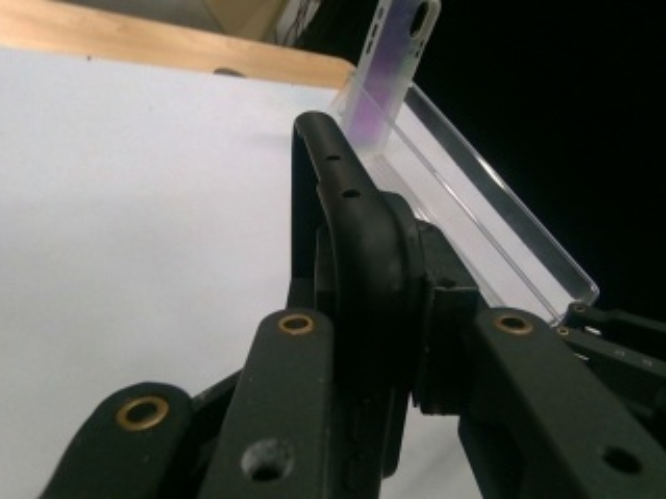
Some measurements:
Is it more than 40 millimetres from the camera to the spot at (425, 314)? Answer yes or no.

yes

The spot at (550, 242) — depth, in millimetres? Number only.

380

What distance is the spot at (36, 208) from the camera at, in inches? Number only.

8.9

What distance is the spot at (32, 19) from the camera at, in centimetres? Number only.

34.4

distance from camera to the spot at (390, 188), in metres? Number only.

0.432

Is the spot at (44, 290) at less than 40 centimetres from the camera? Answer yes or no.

yes

